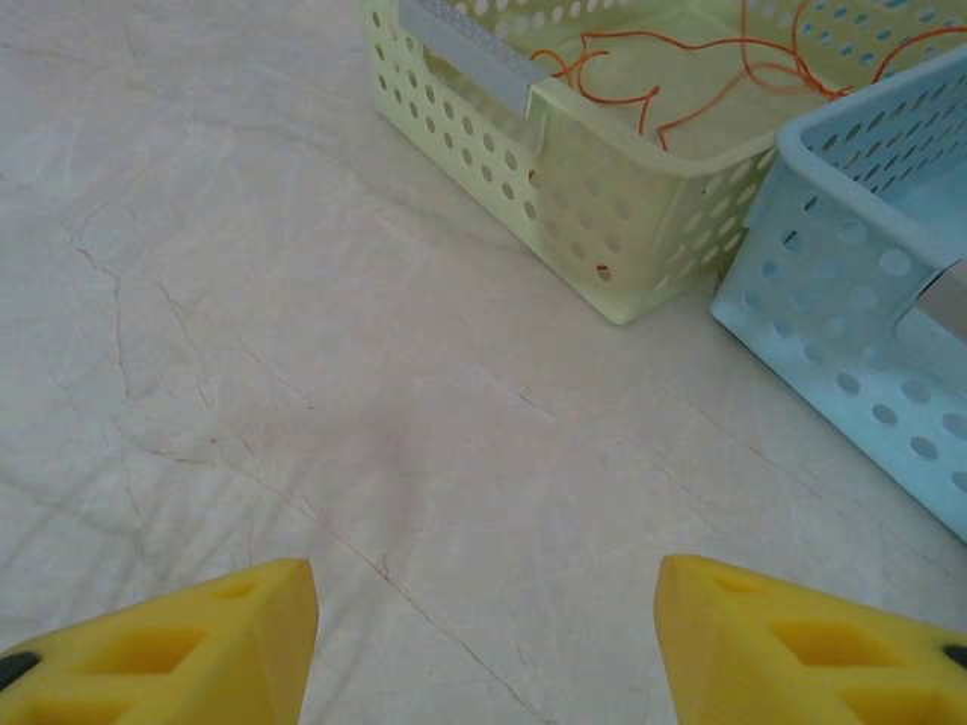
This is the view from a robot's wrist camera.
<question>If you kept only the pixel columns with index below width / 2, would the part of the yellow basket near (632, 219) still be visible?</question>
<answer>no</answer>
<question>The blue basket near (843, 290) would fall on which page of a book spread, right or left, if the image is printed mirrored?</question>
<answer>left</answer>
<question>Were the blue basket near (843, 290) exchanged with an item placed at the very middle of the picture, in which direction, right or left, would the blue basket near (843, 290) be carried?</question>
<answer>left</answer>
